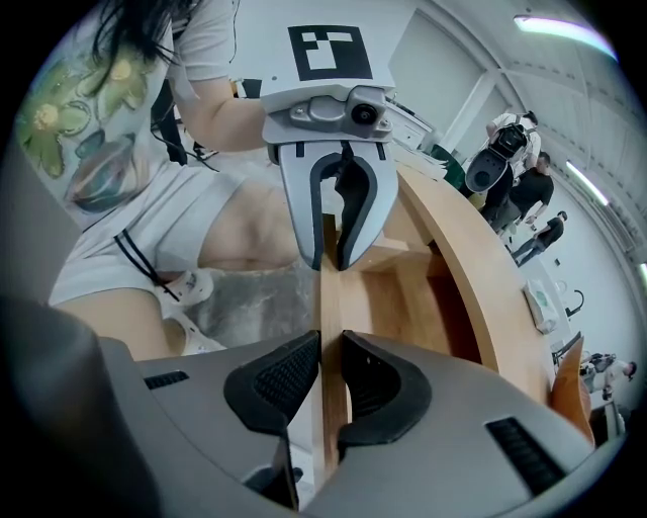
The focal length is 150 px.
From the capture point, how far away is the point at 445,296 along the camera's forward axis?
0.23 meters

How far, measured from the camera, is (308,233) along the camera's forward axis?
0.364ft

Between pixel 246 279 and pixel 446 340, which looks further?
pixel 246 279

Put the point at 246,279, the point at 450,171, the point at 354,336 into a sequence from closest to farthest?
the point at 354,336 → the point at 246,279 → the point at 450,171

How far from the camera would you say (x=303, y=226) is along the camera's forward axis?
0.360 ft

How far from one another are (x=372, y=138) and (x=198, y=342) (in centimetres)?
51.5

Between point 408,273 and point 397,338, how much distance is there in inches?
4.22

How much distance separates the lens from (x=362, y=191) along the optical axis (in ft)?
0.40

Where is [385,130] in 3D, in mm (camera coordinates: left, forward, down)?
(-44, 96, -101)

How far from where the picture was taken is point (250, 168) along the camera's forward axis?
965mm

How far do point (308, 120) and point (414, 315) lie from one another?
259 mm

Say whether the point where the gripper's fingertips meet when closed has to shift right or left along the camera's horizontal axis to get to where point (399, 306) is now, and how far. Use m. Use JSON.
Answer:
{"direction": "right", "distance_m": 0.109}

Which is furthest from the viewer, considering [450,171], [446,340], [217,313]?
[450,171]

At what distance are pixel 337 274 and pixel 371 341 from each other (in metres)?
0.06

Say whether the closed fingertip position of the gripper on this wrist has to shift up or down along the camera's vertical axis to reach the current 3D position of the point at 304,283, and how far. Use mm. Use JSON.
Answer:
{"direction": "down", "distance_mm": 44}

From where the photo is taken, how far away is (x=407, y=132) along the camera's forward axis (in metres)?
1.50

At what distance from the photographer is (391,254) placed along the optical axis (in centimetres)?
20.5

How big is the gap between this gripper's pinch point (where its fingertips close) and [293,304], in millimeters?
434

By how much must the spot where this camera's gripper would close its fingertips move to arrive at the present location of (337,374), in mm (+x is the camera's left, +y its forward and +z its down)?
(-12, -14, 30)

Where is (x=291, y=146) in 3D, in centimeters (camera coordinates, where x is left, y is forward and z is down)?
(2.9, 9.9, -8.5)

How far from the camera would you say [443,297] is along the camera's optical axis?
0.23 meters

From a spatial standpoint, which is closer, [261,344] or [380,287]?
[261,344]

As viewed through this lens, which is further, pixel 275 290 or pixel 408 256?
pixel 275 290

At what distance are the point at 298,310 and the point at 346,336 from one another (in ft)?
1.44

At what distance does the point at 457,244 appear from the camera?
0.17m

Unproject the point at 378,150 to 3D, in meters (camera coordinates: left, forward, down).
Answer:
(-0.040, 0.109, -0.090)

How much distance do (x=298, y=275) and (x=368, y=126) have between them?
0.53 m
